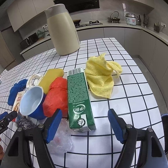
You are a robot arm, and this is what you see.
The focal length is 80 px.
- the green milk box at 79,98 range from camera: 5.0 in
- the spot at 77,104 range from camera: 4.7 in
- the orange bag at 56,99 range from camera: 5.5 in
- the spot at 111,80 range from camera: 7.6 in
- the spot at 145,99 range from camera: 5.7 in
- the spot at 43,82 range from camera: 8.8 in
